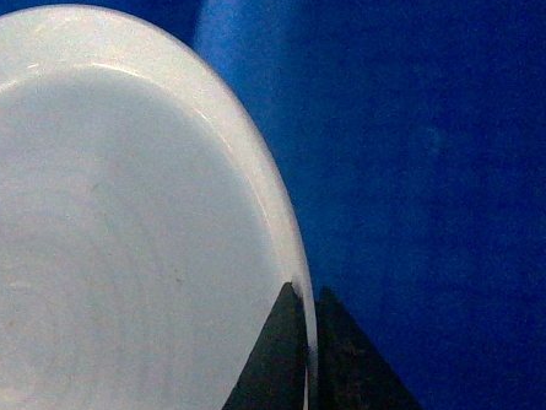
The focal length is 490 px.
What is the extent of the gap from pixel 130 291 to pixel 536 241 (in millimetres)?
203

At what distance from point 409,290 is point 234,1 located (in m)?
0.244

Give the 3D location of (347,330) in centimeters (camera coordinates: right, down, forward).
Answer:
(1.2, 2.1, 8.3)

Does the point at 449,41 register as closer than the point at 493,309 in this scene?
No

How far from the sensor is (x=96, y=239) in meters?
0.131

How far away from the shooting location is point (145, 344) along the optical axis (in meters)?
0.119

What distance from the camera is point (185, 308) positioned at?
4.60 inches

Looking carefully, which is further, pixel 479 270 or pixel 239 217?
pixel 479 270

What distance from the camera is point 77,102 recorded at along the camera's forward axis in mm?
144

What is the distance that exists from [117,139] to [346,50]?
0.718ft

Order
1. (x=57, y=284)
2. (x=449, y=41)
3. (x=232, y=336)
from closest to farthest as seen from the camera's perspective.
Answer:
(x=232, y=336)
(x=57, y=284)
(x=449, y=41)

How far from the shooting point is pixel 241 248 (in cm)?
10.8

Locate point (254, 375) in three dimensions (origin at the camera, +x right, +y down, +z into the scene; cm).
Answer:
(-0.3, 2.5, 7.3)

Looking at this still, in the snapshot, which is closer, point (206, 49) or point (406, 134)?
point (406, 134)

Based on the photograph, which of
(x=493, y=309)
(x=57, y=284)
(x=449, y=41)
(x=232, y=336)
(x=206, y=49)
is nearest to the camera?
(x=232, y=336)

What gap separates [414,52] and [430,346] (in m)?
0.171

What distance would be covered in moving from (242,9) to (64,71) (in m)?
0.239

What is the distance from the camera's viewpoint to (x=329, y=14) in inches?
12.97

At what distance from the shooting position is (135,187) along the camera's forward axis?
130 mm

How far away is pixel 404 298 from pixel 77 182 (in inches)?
7.05

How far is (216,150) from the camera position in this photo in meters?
0.122

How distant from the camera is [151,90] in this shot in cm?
13.4

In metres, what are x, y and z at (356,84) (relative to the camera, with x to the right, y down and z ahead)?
(0.052, -0.076, 0.308)
